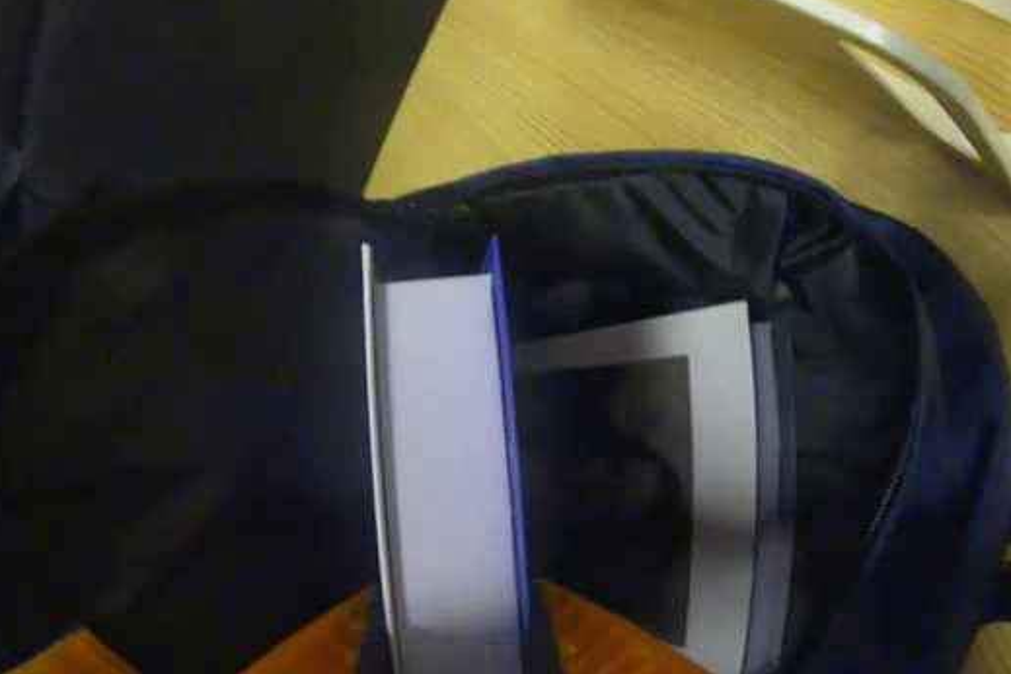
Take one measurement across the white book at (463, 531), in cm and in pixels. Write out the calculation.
Actual size ~ 3.2 cm
Edge pixels: (379, 537), (521, 527)
Size in the image = sqrt((521 - 379)**2 + (537 - 527)**2) = 142 px
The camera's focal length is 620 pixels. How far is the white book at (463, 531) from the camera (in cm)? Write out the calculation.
Distance from the camera = focal length * actual size / size in the image = 620 * 3.2 / 142 = 14.0 cm
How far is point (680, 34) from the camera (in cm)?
27.2
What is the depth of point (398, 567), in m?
0.130
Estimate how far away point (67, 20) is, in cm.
32.1
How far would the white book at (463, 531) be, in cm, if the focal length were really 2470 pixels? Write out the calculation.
Distance from the camera = focal length * actual size / size in the image = 2470 * 3.2 / 142 = 55.7 cm
